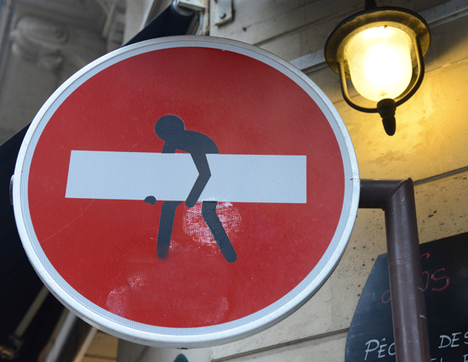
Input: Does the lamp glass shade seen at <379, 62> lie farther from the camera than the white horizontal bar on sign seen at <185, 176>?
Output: Yes.
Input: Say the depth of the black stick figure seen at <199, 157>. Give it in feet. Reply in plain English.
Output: Roughly 4.9 ft.
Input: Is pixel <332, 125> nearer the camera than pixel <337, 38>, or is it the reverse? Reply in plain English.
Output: Pixel <332, 125> is closest.
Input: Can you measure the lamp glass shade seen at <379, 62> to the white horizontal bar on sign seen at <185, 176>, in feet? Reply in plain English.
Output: 1.8 ft
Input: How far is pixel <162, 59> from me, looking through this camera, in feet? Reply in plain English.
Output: 5.4 ft.
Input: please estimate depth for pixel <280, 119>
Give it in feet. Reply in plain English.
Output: Its depth is about 5.1 ft.
